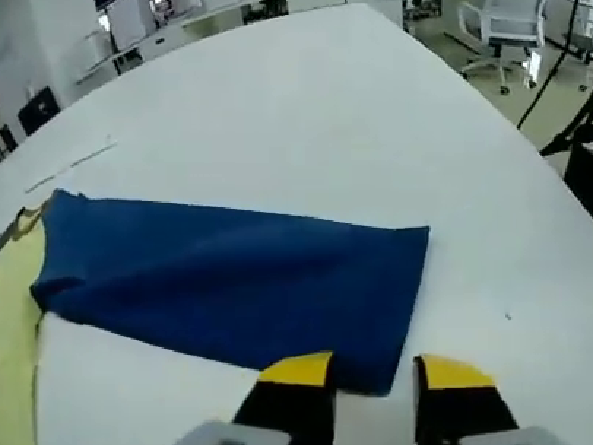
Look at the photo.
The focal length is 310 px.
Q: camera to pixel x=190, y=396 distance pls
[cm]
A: 14.0 cm
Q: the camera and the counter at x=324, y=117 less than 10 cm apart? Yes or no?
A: no
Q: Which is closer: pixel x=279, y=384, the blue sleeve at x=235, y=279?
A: pixel x=279, y=384
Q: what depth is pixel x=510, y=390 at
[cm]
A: 9.8 cm
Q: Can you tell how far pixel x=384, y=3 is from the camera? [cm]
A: 168.3 cm
